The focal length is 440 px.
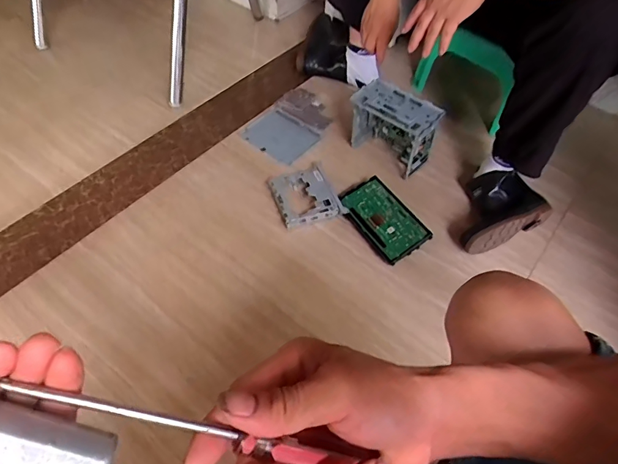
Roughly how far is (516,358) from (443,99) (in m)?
1.098

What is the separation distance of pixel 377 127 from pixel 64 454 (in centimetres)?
104.0

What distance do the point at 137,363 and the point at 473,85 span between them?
103.3cm

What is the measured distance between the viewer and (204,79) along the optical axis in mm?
1230

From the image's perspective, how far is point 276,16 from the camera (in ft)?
4.628

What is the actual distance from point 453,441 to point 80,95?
1327 mm

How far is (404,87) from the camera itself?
1.304 m

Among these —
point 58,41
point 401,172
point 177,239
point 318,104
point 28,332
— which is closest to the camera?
point 28,332

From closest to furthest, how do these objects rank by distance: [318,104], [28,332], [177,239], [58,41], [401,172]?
[28,332] → [177,239] → [401,172] → [318,104] → [58,41]

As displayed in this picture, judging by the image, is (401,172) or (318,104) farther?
(318,104)

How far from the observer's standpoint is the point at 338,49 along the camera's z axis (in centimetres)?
118.0

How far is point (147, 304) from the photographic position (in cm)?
86.4

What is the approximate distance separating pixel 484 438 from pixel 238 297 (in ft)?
2.192

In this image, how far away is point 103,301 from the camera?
86.0 cm

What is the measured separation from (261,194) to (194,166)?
191 millimetres

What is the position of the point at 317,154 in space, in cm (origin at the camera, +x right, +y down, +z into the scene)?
(2.1, -19.4, 110.0)

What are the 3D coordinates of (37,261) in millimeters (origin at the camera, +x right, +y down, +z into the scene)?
(-563, 60, 911)

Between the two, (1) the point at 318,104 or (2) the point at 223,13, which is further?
(2) the point at 223,13

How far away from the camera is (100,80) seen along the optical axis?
50.41 inches

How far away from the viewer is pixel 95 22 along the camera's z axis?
57.95 inches

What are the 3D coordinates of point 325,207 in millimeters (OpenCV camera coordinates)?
(38, -56, 989)

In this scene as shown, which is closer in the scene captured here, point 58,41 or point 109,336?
point 109,336

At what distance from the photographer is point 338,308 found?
87.2 cm
